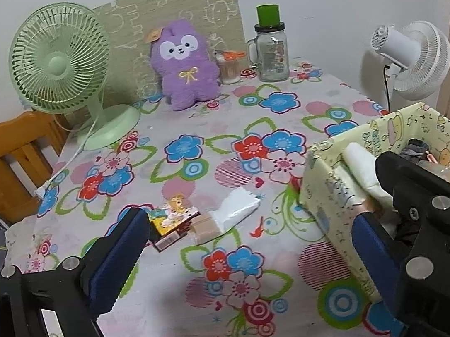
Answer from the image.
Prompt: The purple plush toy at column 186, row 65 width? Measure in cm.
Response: 12.9 centimeters.

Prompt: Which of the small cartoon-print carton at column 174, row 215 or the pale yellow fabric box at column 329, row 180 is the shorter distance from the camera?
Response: The pale yellow fabric box.

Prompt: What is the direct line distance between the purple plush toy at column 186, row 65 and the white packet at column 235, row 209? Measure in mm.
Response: 372 millimeters.

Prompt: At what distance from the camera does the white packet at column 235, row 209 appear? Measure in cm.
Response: 29.8 centimeters.

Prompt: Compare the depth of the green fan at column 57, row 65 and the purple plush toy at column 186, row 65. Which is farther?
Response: The purple plush toy.

